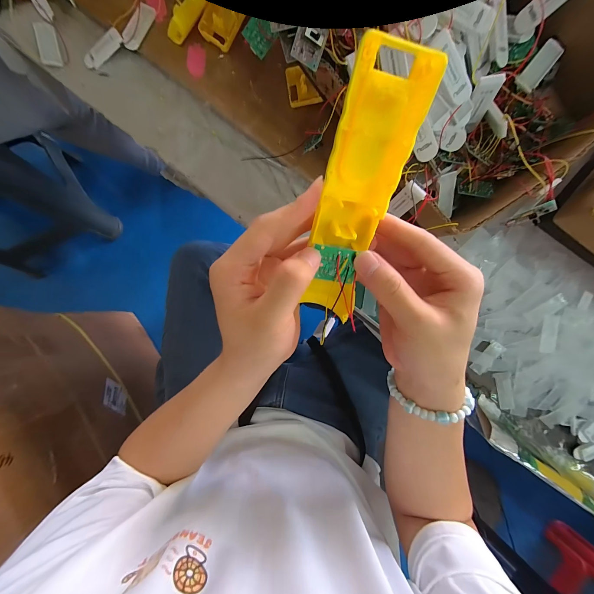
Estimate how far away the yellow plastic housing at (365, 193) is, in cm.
16.1
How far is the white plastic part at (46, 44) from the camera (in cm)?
32.2
